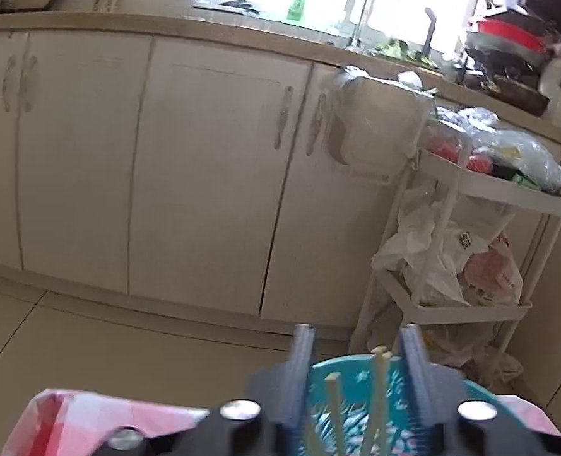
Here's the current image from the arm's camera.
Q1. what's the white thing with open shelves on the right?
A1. It's a shelf rack loaded with plastic bags and other items.

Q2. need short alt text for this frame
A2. A gripper reaches toward a teal container with thin sticks in it, with pale cabinets and a cluttered rack behind.

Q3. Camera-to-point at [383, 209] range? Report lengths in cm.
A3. 92.7 cm

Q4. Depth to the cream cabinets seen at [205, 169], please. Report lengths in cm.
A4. 89.9 cm

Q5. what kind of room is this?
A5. It looks like a kitchen, with a long counter over a row of cabinets and a tiled floor.

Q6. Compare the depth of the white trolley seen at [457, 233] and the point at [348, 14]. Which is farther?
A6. the point at [348, 14]

